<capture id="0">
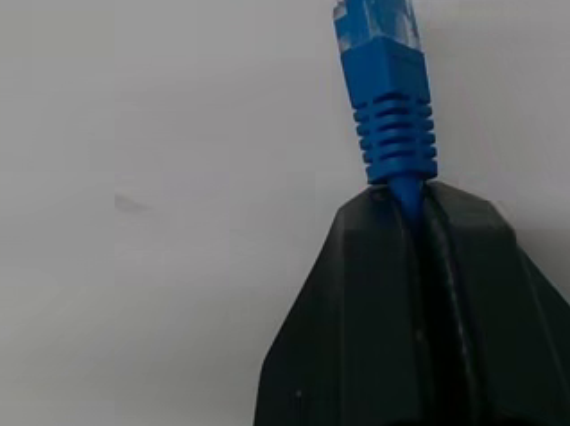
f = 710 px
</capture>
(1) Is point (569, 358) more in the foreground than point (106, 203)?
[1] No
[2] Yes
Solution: 2
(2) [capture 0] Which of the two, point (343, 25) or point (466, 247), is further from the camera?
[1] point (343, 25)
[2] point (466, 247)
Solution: 1
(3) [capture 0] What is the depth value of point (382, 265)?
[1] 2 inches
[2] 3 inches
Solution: 2
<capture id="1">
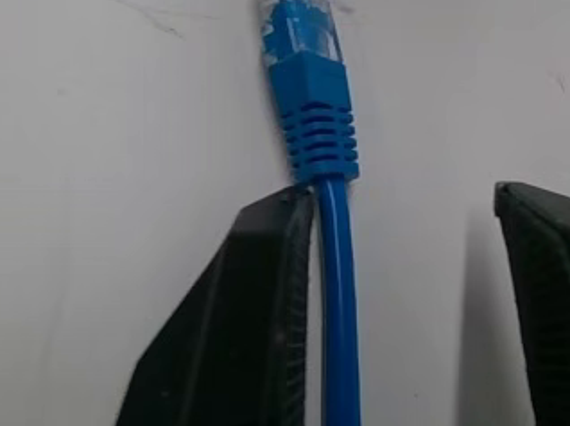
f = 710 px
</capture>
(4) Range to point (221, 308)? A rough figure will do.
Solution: 3 inches
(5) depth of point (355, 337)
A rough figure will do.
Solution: 4 inches
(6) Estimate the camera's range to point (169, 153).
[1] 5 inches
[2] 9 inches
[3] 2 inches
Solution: 1
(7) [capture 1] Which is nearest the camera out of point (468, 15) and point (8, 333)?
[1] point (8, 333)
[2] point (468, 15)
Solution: 1
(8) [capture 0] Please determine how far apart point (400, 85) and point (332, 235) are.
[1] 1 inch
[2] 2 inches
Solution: 1
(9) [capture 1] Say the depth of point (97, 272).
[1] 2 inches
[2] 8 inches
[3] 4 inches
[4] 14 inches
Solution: 3
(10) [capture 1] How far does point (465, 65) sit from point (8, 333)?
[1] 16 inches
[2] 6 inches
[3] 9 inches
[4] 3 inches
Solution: 4
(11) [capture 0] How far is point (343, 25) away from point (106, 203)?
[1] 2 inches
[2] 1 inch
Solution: 1
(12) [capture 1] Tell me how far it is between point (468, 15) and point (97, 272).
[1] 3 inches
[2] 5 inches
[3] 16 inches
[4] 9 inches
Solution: 1
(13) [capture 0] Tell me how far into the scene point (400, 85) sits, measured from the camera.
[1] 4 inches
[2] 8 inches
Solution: 1
